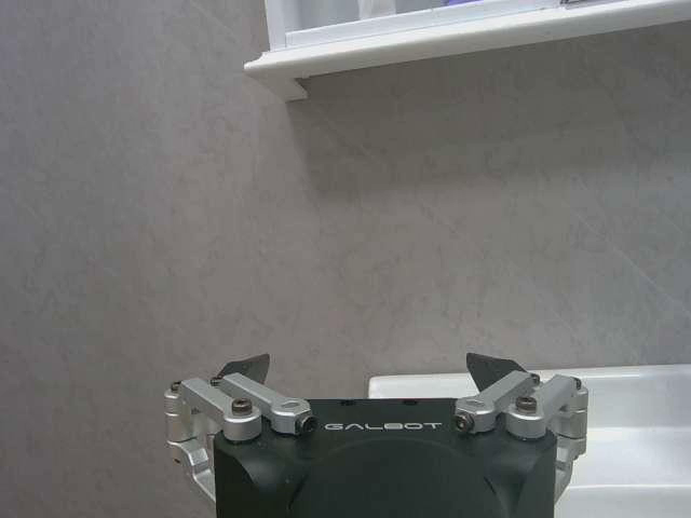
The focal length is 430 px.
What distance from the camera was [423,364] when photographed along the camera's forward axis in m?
0.53

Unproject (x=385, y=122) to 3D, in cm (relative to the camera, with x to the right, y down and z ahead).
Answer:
(4.2, -16.1, 48.2)

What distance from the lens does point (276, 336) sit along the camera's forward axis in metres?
0.55

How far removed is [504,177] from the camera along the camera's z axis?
1.558ft

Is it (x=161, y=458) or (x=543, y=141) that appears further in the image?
(x=161, y=458)

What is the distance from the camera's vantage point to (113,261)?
1.849 ft

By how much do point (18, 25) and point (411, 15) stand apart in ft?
1.64

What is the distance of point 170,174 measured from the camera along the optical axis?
530mm

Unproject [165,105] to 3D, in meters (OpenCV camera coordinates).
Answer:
(-0.224, -0.194, 0.514)

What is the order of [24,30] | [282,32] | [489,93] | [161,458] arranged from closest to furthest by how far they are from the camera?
[282,32], [489,93], [24,30], [161,458]

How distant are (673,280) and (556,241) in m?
0.13

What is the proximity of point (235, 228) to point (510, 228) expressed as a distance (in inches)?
12.99

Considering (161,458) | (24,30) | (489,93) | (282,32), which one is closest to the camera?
(282,32)

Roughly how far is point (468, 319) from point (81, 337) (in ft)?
1.74

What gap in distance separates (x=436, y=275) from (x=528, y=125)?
194mm

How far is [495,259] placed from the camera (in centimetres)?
49.3

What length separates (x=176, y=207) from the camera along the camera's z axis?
0.54 meters

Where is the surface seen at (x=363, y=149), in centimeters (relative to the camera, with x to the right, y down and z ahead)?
(1.7, -13.2, 49.1)

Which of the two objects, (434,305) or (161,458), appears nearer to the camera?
(434,305)

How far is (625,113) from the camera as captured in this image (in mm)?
445

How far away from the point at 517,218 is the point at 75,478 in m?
0.74

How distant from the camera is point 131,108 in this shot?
52.1 centimetres

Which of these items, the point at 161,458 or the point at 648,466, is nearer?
the point at 648,466
